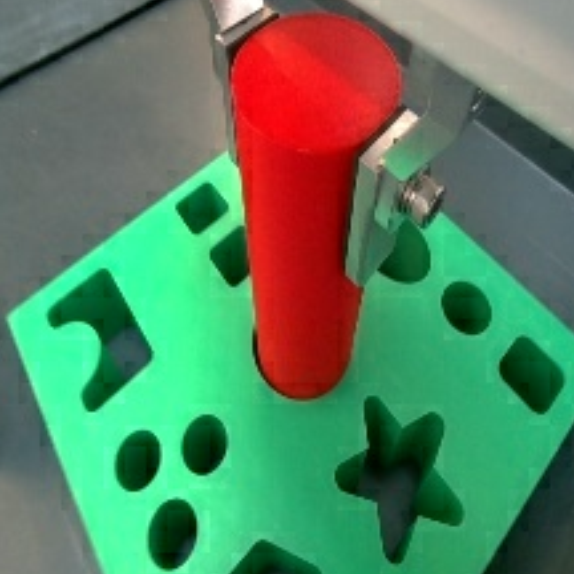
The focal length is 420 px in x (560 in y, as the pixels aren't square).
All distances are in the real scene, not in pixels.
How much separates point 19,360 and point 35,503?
0.256 feet

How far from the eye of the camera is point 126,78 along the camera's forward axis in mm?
409

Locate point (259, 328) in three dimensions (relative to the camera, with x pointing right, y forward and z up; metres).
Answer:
(-0.013, 0.189, -0.014)

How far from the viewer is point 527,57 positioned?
6.5cm

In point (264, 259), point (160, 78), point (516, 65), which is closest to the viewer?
point (516, 65)

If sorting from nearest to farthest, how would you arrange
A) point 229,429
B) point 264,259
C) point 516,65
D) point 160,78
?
point 516,65 < point 264,259 < point 229,429 < point 160,78

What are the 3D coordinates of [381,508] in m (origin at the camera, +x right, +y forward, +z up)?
(0.051, 0.227, -0.091)

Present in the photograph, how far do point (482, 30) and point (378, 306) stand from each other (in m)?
0.165

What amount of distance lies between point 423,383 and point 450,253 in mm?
67

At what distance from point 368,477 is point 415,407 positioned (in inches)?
2.05

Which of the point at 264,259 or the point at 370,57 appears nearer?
the point at 370,57

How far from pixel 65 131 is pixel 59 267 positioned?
12.2 centimetres

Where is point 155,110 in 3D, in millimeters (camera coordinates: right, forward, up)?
(-124, 386, 125)

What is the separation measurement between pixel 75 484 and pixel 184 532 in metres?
0.057

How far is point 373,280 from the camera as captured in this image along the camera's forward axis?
0.235m

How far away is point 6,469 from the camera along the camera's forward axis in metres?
0.246

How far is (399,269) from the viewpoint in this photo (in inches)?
11.10

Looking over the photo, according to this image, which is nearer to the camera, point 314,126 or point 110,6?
point 314,126

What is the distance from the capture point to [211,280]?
23.9 cm

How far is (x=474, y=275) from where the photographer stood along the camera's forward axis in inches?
9.18

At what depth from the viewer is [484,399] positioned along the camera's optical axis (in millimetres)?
202

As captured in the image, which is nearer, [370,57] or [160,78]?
[370,57]

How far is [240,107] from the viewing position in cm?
11.5
